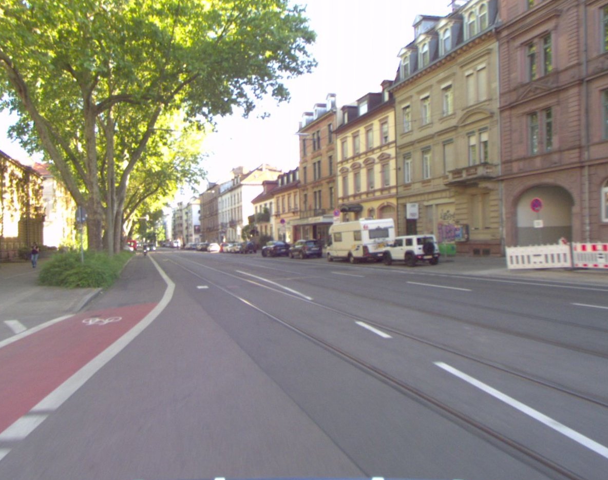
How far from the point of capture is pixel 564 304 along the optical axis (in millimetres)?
12285

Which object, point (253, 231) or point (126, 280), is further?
point (253, 231)

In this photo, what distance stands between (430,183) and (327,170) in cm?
1795

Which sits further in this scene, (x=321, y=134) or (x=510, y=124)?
(x=321, y=134)

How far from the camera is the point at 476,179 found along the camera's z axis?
28745mm

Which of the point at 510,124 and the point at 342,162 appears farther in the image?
the point at 342,162

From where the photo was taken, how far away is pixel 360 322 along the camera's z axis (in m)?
9.58

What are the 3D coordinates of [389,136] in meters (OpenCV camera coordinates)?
(6.35, -8.30, 39.55)

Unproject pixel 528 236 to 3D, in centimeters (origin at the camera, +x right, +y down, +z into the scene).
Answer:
(1191, -19, 2860)

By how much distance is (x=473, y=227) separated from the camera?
31.1m

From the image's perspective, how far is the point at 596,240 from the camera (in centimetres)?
2379

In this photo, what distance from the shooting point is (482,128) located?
2984 cm

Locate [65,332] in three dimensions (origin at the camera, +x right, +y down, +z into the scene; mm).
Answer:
(-4661, 1814, 8391)

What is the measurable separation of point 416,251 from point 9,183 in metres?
38.8

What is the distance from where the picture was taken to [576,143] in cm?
2450

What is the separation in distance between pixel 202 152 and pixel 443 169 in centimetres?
3117

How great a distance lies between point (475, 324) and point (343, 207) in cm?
3556

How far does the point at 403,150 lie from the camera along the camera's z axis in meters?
37.6

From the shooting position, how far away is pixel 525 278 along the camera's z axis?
780 inches

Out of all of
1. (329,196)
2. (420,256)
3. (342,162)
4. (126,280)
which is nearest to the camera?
(126,280)

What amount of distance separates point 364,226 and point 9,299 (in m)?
21.5

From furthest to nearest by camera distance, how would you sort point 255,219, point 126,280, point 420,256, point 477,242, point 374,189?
point 255,219
point 374,189
point 477,242
point 420,256
point 126,280

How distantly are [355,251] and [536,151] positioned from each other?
11122 millimetres
